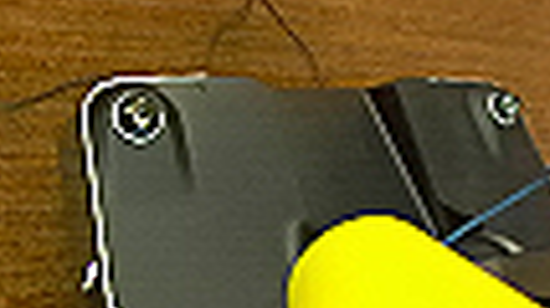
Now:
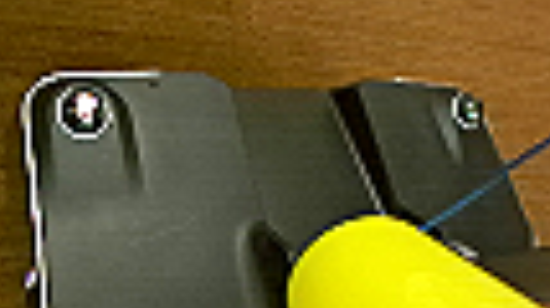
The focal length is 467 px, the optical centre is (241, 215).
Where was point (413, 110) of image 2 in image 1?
[449, 105]
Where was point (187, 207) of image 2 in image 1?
[236, 205]
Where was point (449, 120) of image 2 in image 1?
[485, 115]
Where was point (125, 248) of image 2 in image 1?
[181, 245]
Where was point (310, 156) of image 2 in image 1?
[350, 153]
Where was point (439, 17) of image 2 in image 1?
[470, 11]
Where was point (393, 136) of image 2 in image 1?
[430, 132]
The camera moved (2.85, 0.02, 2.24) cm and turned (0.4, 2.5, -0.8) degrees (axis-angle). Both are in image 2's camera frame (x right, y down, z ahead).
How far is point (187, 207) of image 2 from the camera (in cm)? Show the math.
In image 1: (236, 205)
Lens distortion: small
Without the rotation = (236, 205) rotated by (-0.4, -2.5, 0.8) degrees = (216, 208)
Parallax in x = 216 - 187 = 29 px
Pixels from centre = 216 - 241 = -25 px
Depth = (focal length * move right - pixels from centre * move ahead) / parallax = (467 * 2.85 - (-25) * 2.24) / 29 = (1330.95 - (-56)) / 29 = 1386.95 / 29 = 47.8 cm
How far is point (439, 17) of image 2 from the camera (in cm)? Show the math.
In image 1: (470, 11)
Lens distortion: small
Without the rotation = (470, 11) rotated by (-0.4, -2.5, 0.8) degrees = (447, 22)
Parallax in x = 447 - 439 = 8 px, too small to triangulate
Depth by eye ~ 107.3 cm
